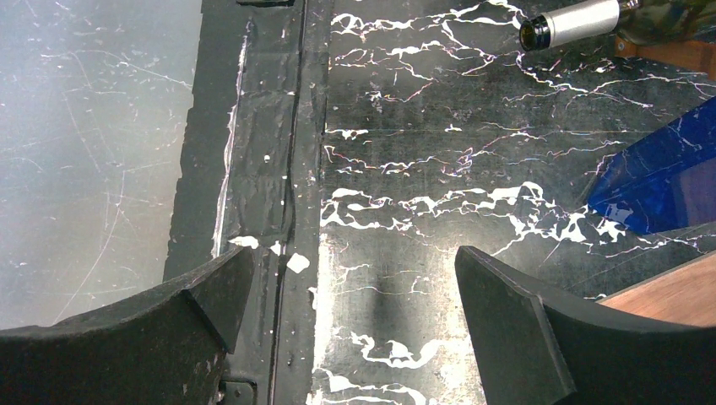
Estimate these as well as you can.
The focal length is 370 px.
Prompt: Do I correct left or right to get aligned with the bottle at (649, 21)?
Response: Right.

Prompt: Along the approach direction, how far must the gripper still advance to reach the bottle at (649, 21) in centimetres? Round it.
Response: 21 centimetres.

